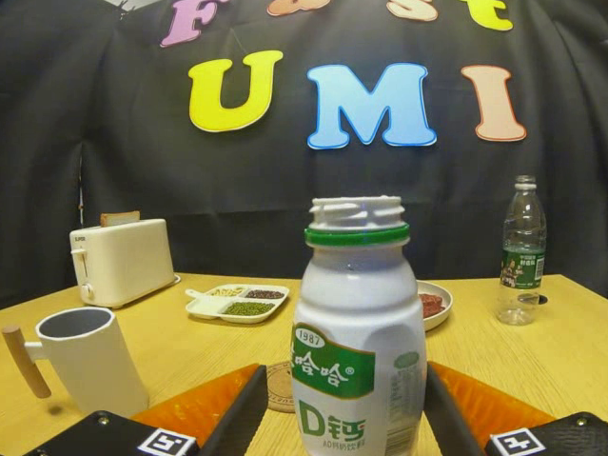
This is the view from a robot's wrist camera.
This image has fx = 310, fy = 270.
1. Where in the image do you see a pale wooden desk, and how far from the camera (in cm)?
588,360, 19.2 centimetres
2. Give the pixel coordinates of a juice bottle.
359,348
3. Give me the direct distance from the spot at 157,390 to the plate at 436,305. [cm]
37.2
